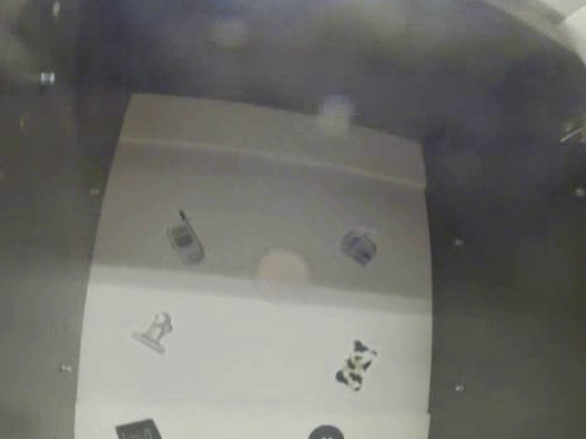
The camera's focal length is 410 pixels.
> The surface at (453,321) nearer to the lens than the surface at (114,357)?
No
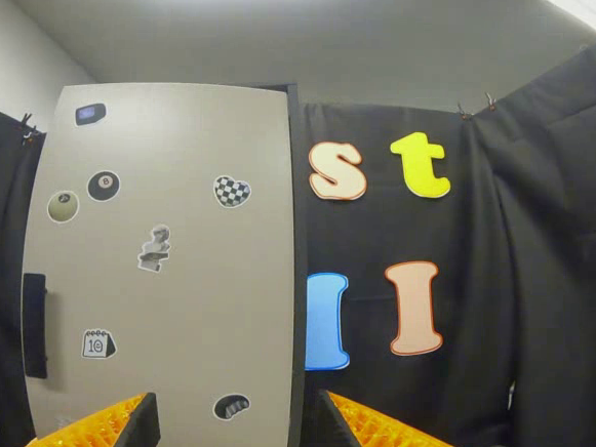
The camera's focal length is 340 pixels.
> The surface at (383,296) nearer to the lens than the surface at (173,44)?
Yes
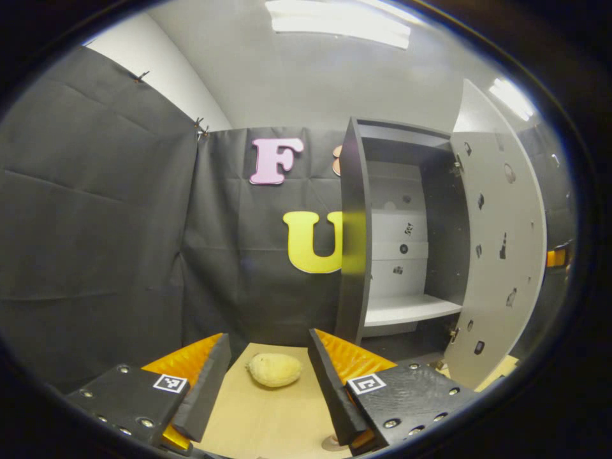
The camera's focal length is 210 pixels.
> The pale potato @ (275,370) nearer to the lens than the surface at (343,294)?
Yes
